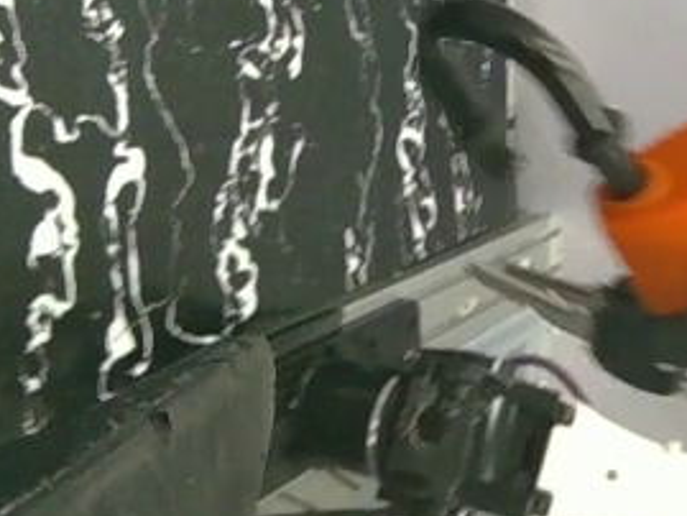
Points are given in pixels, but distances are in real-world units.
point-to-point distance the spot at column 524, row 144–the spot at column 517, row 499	0.361 metres
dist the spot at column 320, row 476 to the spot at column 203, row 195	0.185 metres
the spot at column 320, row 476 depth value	0.642 metres
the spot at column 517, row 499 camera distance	0.527 metres
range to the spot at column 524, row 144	0.822 metres
